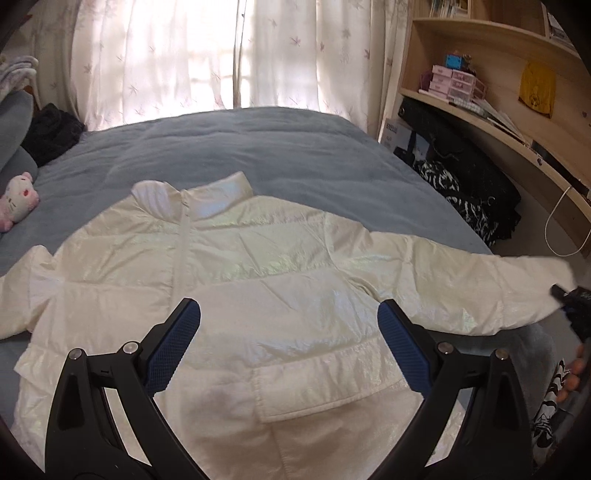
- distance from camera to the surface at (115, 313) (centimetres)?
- It's about 22.0 centimetres away.
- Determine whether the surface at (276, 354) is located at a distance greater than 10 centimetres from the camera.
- Yes
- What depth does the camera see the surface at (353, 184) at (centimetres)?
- Somewhere near 54.8 centimetres.
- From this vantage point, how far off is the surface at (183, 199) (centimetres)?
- The surface at (183, 199) sits about 39.8 centimetres away.
